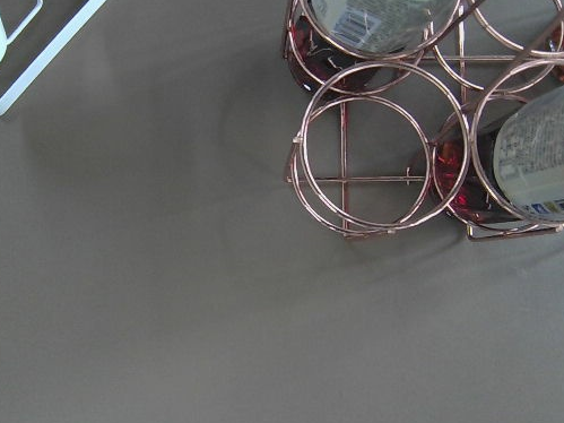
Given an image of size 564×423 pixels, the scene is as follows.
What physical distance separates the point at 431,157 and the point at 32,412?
31.8 centimetres

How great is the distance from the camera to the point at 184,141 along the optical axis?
383 mm

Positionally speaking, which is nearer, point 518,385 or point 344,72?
point 344,72

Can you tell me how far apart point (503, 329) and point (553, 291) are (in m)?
0.046

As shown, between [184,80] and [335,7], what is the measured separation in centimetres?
16.6

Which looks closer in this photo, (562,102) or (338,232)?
(562,102)

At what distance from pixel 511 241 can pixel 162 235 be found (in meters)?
0.252

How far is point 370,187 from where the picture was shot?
387 millimetres

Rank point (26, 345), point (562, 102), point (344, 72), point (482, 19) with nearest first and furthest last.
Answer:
point (562, 102), point (344, 72), point (26, 345), point (482, 19)

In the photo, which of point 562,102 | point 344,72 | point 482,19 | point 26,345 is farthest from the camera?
point 482,19

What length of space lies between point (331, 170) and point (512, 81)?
0.149 metres

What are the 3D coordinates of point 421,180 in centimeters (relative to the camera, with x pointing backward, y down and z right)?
(-38.4, -2.2, 9.9)

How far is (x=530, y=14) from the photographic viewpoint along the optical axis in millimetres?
409

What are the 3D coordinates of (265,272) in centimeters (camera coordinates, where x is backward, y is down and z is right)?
(-37.5, 4.3, -1.2)

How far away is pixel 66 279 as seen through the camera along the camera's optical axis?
36.6cm

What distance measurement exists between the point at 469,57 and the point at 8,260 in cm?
36.6

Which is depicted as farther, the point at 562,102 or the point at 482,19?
the point at 482,19

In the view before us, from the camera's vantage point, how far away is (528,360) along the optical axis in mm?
378

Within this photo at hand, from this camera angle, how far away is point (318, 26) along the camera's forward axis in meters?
0.276

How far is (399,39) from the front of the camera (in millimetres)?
261

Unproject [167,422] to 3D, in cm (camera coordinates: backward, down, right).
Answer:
(-35.8, 14.7, -8.0)

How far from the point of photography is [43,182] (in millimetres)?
373

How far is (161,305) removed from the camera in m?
0.368
